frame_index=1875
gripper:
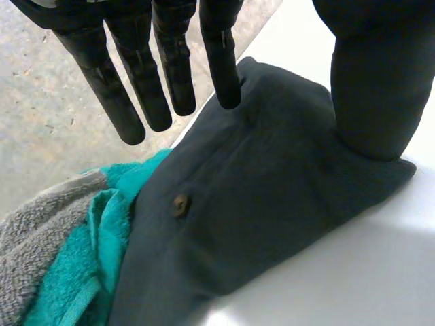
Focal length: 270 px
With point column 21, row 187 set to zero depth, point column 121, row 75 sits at 69 mm.
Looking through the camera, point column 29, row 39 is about 404 mm away.
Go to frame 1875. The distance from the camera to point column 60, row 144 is 419 mm.
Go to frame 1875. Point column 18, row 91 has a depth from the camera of 395 mm.
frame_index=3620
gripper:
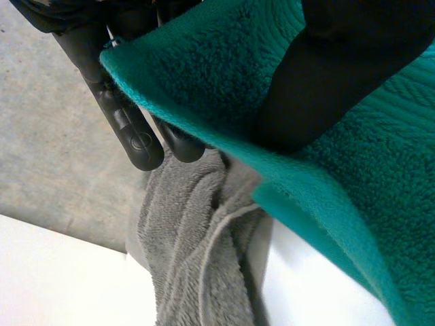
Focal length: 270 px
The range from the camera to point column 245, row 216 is 217 mm.
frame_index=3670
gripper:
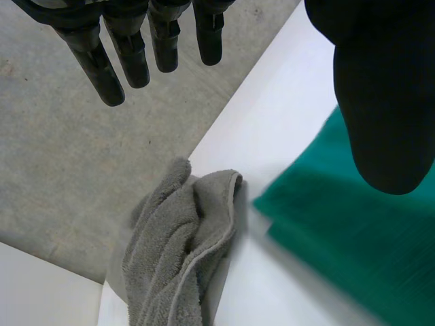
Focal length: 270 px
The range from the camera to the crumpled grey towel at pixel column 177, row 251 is 307 mm.
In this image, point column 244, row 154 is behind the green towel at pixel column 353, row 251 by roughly 228 mm.
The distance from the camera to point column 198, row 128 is 673 mm.
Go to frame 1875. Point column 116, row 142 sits 458 mm from the camera.
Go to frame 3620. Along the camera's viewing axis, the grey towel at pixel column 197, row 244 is 221 mm out.
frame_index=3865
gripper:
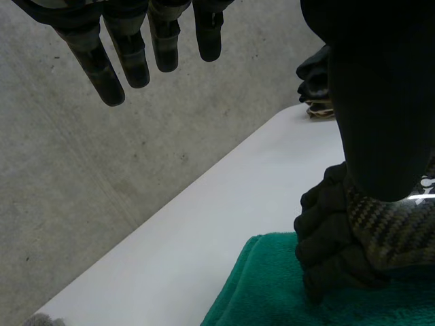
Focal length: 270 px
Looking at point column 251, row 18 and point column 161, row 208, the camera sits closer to point column 161, row 208.
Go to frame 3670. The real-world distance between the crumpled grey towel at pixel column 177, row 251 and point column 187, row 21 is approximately 536 mm.
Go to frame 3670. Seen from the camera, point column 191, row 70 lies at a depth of 642 mm.
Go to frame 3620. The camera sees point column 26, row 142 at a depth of 514 mm.
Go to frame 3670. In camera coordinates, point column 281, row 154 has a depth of 330 mm.
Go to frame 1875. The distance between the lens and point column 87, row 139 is 437 mm.
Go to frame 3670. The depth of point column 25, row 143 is 560 mm.
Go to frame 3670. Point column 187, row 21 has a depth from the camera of 618 mm.
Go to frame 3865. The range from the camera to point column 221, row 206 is 531 mm.
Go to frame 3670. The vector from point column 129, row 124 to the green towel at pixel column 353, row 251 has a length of 551 mm.
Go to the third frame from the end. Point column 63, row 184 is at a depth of 556 mm.
